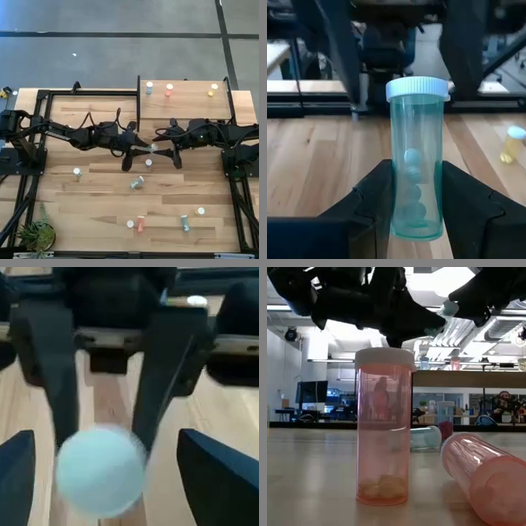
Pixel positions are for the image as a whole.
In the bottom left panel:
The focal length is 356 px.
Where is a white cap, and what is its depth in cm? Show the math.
Location: (98, 471)
Endpoints: (56, 471), (145, 471)
Size in the image = 145 − 56 = 89 px
Physical size ≈ 2.5 cm
Depth = focal length × physical size ÷ size in the image = 356 × 2.5 ÷ 89 = 10.0 cm
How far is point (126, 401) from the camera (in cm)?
43.1
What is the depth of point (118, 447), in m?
0.100
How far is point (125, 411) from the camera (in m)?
0.419
